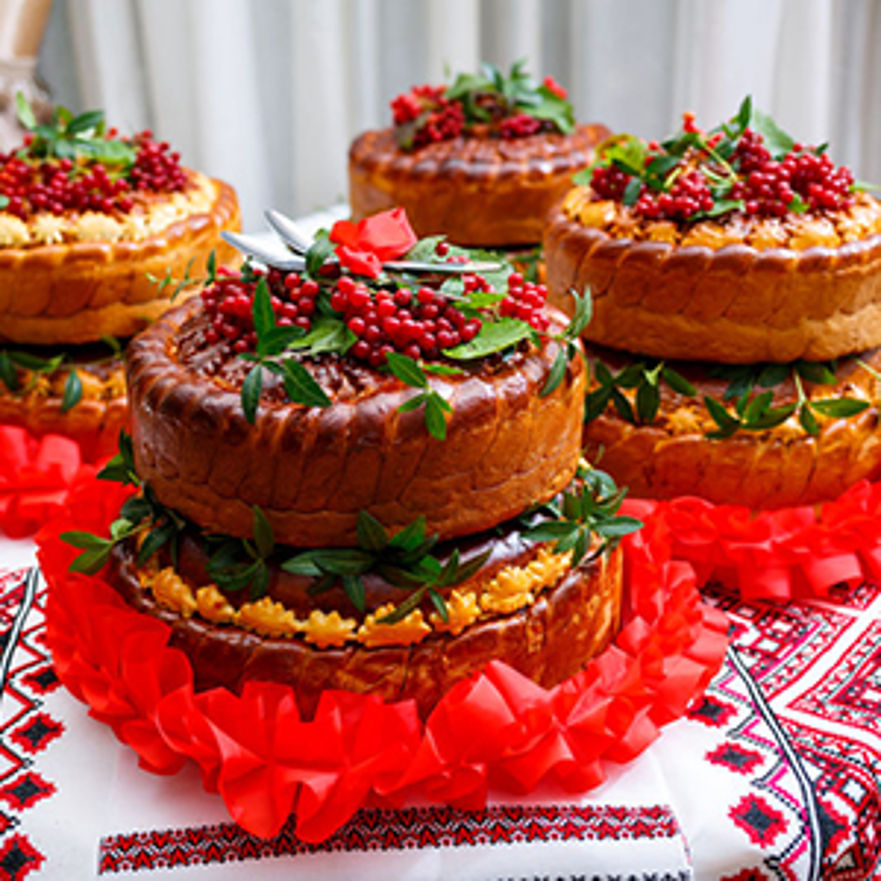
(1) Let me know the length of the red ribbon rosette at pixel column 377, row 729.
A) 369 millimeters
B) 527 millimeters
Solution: A
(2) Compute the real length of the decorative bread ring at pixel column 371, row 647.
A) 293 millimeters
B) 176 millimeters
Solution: A
